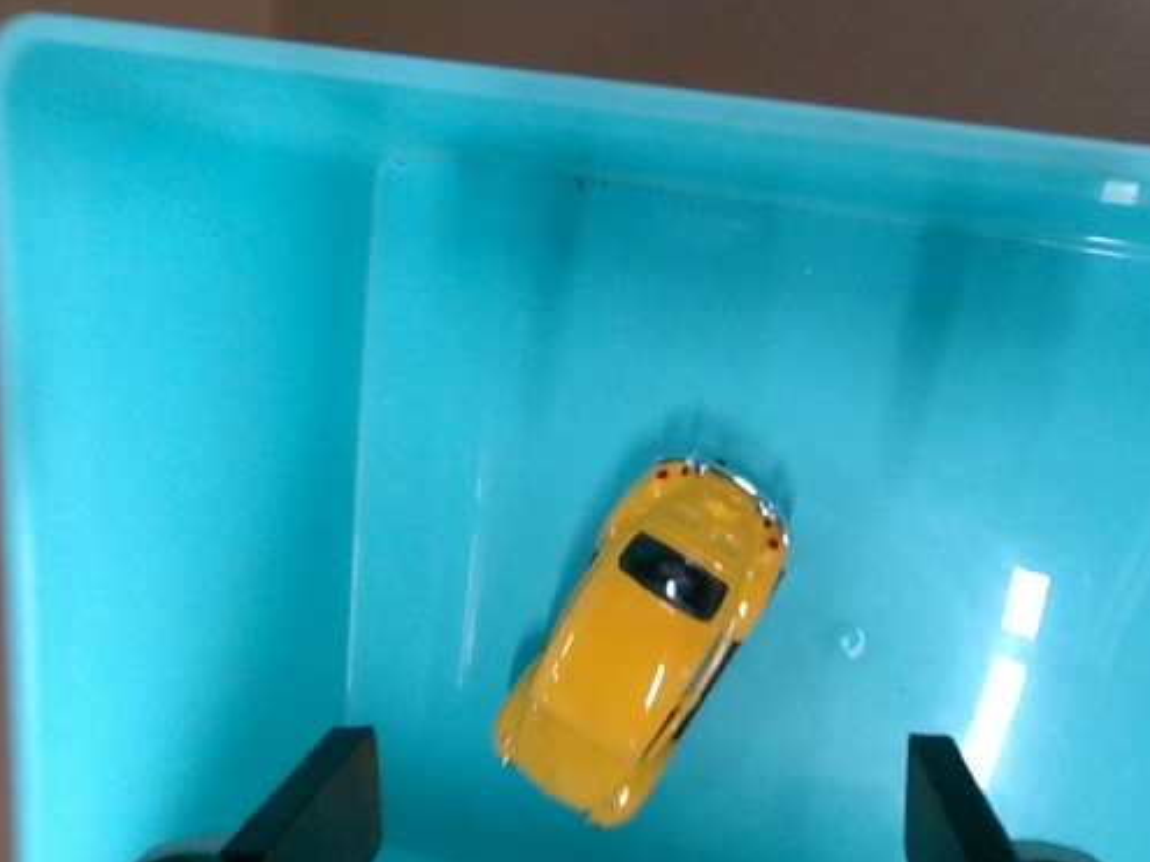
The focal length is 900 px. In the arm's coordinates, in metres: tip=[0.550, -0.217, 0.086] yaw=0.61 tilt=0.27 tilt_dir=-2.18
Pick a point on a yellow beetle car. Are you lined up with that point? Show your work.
Yellow beetle car: pixel (651, 640)
Spot straight below the gripper: (716, 633)
Error right in the picture ≈ -0.015 m
Error up in the picture ≈ -0.002 m
Picture right, in the arm's axes = (cos(yaw), sin(yaw)) = (cos(0.61), sin(0.61)) = (0.820, 0.573)
Picture up, in the arm's axes = (-sin(yaw), cos(yaw)) = (-0.573, 0.820)
Move = error right × picture right + error up × picture up = -0.015 × (0.820, 0.573) + (-0.002) × (-0.573, 0.820) = (-0.011, -0.010) m
New position = tip + move = (0.550, -0.217) + (-0.011, -0.010) = (0.539, -0.227) m
Distance to move = √((-0.011)² + (-0.010)²) = 0.015 m
Lined up (within 0.02 m)? 0.015 < 0.02, so yes
